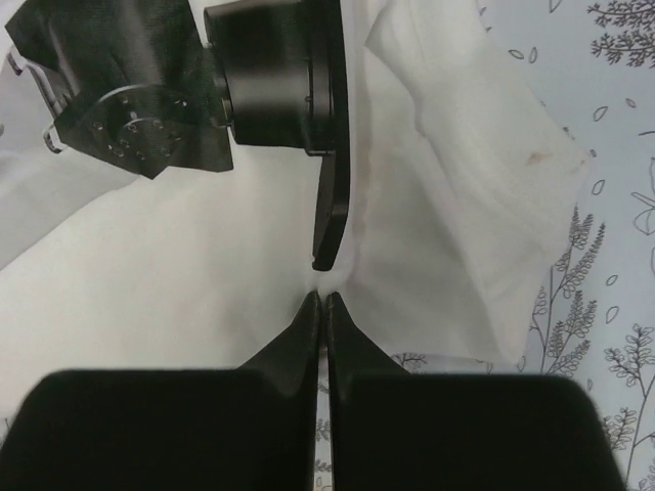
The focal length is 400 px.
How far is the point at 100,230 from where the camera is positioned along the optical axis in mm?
137

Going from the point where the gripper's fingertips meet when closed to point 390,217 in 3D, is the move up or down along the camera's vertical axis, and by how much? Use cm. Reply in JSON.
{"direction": "up", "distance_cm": 3.1}

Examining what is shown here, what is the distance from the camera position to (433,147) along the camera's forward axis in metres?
0.135

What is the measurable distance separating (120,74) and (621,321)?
18.8 centimetres

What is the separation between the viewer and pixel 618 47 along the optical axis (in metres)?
0.129

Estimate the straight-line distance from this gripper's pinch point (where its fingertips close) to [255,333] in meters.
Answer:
0.029

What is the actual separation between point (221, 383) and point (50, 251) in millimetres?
137

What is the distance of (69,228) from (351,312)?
102 mm

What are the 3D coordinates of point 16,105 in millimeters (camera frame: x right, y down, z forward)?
(-94, -44, 120)

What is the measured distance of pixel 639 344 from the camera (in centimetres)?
14.8

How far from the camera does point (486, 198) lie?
13.6 cm

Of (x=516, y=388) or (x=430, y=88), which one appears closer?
(x=516, y=388)

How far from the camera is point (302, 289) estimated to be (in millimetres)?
146

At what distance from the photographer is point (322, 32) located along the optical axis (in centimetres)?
10.4

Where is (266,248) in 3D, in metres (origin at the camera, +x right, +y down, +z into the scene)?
(-0.021, -0.001, 0.141)

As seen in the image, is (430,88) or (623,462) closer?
(430,88)

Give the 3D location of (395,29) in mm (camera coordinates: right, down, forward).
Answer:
(21, -69, 125)

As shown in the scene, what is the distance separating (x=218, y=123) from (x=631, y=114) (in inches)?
5.32

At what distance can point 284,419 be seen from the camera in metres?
0.046

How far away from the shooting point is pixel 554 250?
0.464 feet

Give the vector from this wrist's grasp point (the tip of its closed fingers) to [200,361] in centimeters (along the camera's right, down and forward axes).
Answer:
(-4.7, 2.3, 0.4)

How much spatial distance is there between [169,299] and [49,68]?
0.264 ft

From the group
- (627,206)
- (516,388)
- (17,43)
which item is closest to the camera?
(516,388)

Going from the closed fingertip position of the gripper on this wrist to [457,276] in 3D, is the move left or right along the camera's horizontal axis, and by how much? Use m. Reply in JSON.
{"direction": "right", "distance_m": 0.048}

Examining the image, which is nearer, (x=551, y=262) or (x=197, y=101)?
(x=197, y=101)

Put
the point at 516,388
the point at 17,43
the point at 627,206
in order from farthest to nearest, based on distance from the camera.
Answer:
the point at 627,206 > the point at 17,43 > the point at 516,388

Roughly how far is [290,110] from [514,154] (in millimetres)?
75
